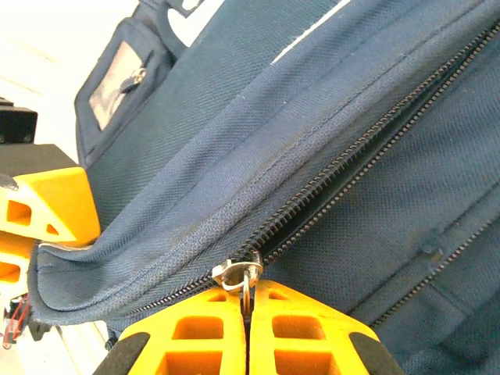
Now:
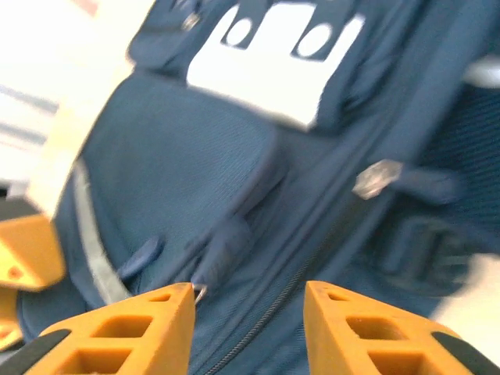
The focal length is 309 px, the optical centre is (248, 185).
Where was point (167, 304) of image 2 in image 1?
on the gripper
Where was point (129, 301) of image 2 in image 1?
on the gripper
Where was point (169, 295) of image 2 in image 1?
on the gripper
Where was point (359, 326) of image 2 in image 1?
on the gripper
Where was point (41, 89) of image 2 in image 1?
[41, 39]
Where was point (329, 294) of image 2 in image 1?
on the gripper
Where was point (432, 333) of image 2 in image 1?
on the gripper
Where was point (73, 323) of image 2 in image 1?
on the gripper
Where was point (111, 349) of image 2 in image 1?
on the gripper
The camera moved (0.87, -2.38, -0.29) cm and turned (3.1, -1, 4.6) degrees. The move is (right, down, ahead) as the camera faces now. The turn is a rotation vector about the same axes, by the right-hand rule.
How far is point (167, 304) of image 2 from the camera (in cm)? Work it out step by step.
Match in image 1: it moves with the camera, so can't triangulate
Estimated depth ≈ 7.6 cm
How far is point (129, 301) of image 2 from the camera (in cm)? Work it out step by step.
Match in image 1: it moves with the camera, so can't triangulate
Estimated depth ≈ 7.8 cm
